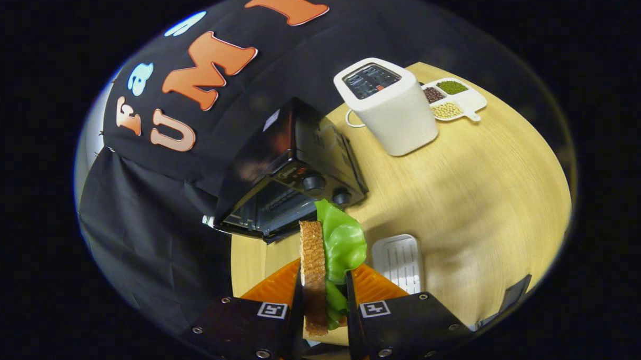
Along the camera's viewing axis, the spot at pixel <211, 265> is 0.800 metres out.
The segment joining the white toaster at <390, 106> and the small white tray at <398, 260> has a length of 0.268 metres.
Measured from the camera, the sandwich at <322, 266> is 0.104 metres away.
Relative to the camera, the spot at pixel <281, 246> sits at a depth of 0.416 metres.
The picture puts the toaster oven at <290, 176> at a depth of 0.238 metres.
The camera is separated from the spot at pixel <293, 146> by 0.224 metres.
